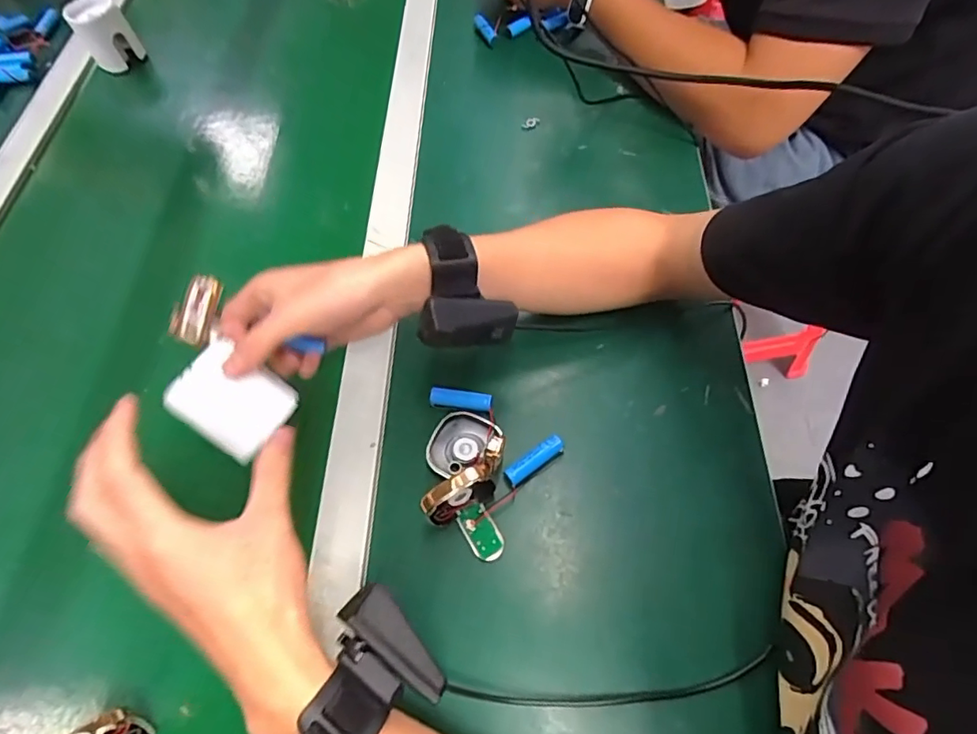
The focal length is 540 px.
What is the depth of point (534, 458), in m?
0.407
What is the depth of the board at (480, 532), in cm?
39.0
